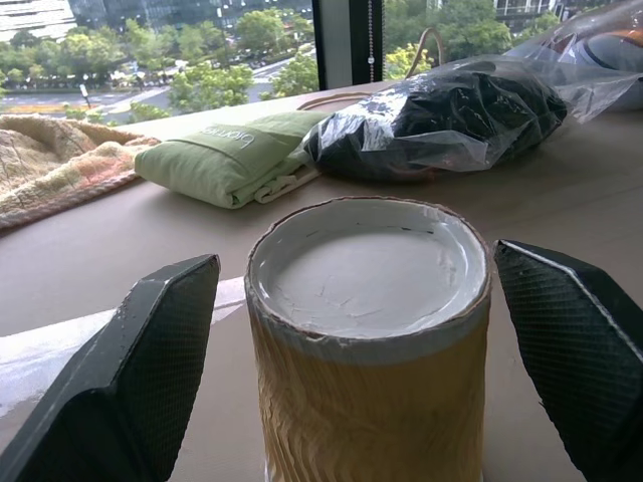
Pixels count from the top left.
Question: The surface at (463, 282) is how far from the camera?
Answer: 77 mm.

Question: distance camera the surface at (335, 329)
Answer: 70 mm.

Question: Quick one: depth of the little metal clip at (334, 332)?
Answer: Not in view.

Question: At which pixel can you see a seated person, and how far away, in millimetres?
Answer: Seated person not found.

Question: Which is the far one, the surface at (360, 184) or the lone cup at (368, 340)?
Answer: The surface at (360, 184).

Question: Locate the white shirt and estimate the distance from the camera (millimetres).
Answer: No white shirt in this image.

